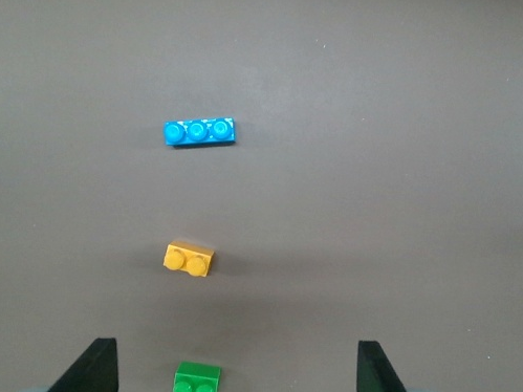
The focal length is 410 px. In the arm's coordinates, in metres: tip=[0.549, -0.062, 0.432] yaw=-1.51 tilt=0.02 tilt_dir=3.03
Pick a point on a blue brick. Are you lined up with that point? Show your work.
Blue brick: at (191, 132)
Going straight down, the gripper lands at: (259, 206)
Gap right in the image ≈ -0.088 m
Gap up in the image ≈ 0.107 m
Image right, in the arm's axes = (cos(yaw), sin(yaw)) = (cos(-1.51), sin(-1.51)) = (0.061, -0.998)
Image up, in the arm's axes = (-sin(yaw), cos(yaw)) = (0.998, 0.061)
Move = gap right × image right + gap up × image up = -0.088 × (0.061, -0.998) + 0.107 × (0.998, 0.061) = (0.101, 0.094) m
Target = tip + move = (0.549, -0.062) + (0.101, 0.094) = (0.650, 0.032) m
Distance to move = √(0.101² + 0.094²) = 0.138 m
Lined up (within 0.02 m)? 0.138 ≥ 0.02, so no
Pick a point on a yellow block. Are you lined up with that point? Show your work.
Yellow block: at (189, 258)
Going straight down, the gripper lands at: (259, 206)
Gap right in the image ≈ -0.098 m
Gap up in the image ≈ -0.065 m
Image right, in the arm's axes = (cos(yaw), sin(yaw)) = (cos(-1.51), sin(-1.51)) = (0.061, -0.998)
Image up, in the arm's axes = (-sin(yaw), cos(yaw)) = (0.998, 0.061)
Move = gap right × image right + gap up × image up = -0.098 × (0.061, -0.998) + (-0.065) × (0.998, 0.061) = (-0.071, 0.094) m
Target = tip + move = (0.549, -0.062) + (-0.071, 0.094) = (0.478, 0.032) m
Distance to move = √((-0.071)² + 0.094²) = 0.118 m
Lined up (within 0.02 m)? 0.118 ≥ 0.02, so no
